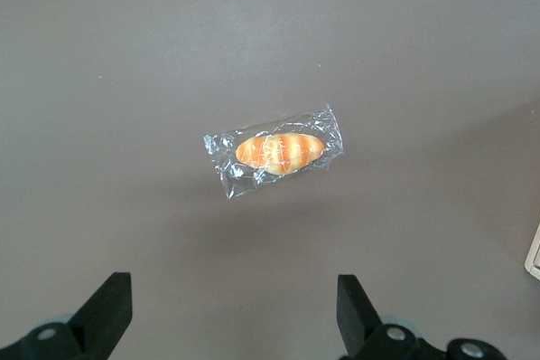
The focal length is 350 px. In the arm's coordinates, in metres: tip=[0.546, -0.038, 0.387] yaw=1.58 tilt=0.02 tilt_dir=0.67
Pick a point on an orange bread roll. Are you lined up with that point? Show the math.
Orange bread roll: pixel (280, 154)
Where the gripper would land: (244, 139)
Error right in the image ~ 0.051 m
Error up in the image ~ -0.017 m
Image right, in the arm's axes = (cos(yaw), sin(yaw)) = (cos(1.58), sin(1.58)) = (-0.009, 1.000)
Image up, in the arm's axes = (-sin(yaw), cos(yaw)) = (-1.000, -0.009)
Move = error right * image right + error up * image up = 0.051 * (-0.009, 1.000) + (-0.017) * (-1.000, -0.009) = (0.017, 0.051) m
Target = tip + move = (0.546, -0.038) + (0.017, 0.051) = (0.563, 0.013) m
Distance to move = sqrt(0.017**2 + 0.051**2) = 0.054 m
Lined up (within 0.02 m)? 0.054 >= 0.02, so no
